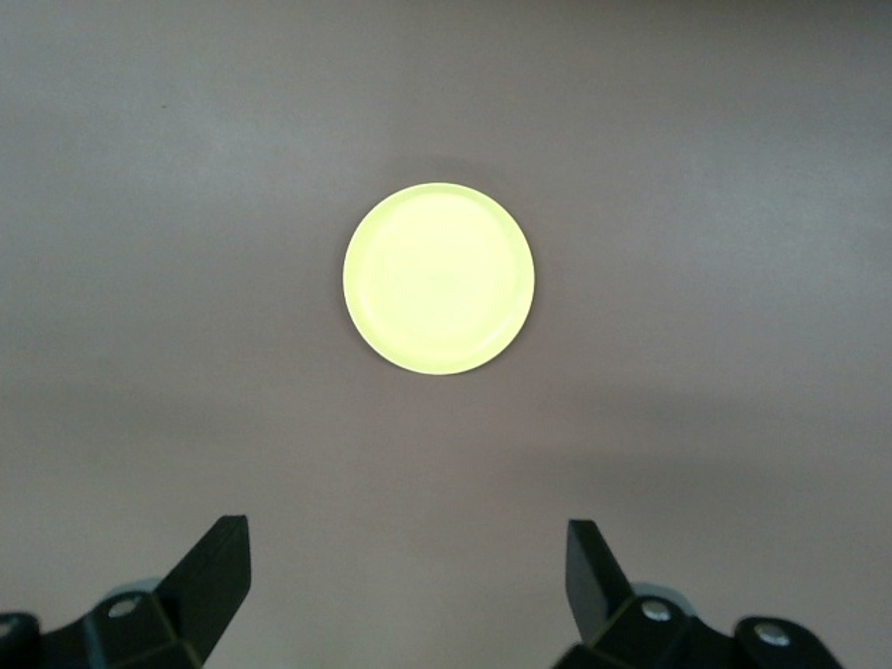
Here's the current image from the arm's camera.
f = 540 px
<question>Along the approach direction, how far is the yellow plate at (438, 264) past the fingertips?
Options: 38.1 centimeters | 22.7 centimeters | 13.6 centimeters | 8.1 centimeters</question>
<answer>38.1 centimeters</answer>
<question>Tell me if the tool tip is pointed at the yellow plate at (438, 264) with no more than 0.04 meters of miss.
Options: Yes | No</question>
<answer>No</answer>
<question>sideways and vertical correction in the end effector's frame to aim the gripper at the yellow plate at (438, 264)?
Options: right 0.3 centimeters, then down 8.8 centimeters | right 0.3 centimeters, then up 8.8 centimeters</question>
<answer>right 0.3 centimeters, then up 8.8 centimeters</answer>
